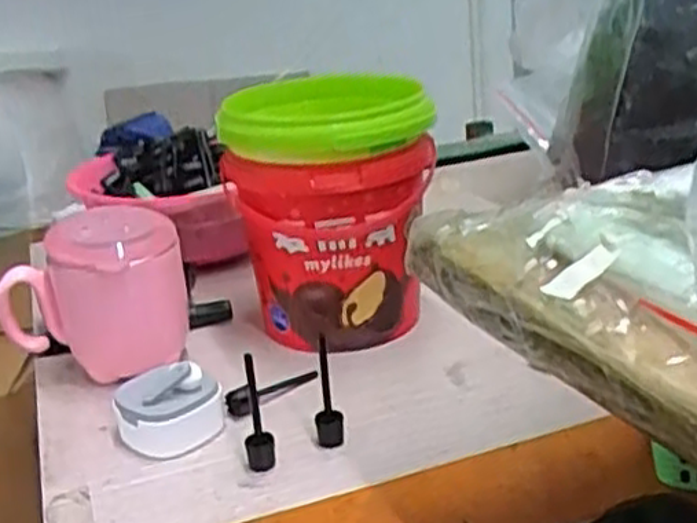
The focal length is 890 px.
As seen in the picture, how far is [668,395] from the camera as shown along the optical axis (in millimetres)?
228

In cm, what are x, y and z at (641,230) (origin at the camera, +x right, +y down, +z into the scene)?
(9.5, -1.0, 28.8)

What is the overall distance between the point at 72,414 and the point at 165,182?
22.7cm

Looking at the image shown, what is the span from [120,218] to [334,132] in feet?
0.474

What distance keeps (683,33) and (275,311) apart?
11.36 inches

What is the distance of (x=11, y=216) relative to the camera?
1.611 metres

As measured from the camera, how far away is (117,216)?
0.541 meters

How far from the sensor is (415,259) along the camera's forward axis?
0.364 metres

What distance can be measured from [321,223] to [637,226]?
25.9cm

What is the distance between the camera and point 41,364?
22.81 inches

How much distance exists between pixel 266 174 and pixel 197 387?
0.133 meters

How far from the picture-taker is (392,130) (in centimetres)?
51.1

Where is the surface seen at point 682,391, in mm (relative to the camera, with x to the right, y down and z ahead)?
(85, 33, 226)

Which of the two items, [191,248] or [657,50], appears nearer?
[657,50]

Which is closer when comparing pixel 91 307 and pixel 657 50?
pixel 657 50

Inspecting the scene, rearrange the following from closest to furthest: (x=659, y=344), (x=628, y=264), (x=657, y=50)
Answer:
(x=659, y=344), (x=628, y=264), (x=657, y=50)

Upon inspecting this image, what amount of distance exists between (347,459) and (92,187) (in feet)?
1.205

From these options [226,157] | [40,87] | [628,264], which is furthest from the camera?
[40,87]

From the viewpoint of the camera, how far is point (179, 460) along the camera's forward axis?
469mm

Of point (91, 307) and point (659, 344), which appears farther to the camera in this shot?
point (91, 307)

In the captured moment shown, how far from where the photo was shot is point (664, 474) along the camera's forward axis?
0.407m

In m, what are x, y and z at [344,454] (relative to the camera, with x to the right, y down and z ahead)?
(-0.002, 0.101, 0.462)

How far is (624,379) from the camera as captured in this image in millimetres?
244
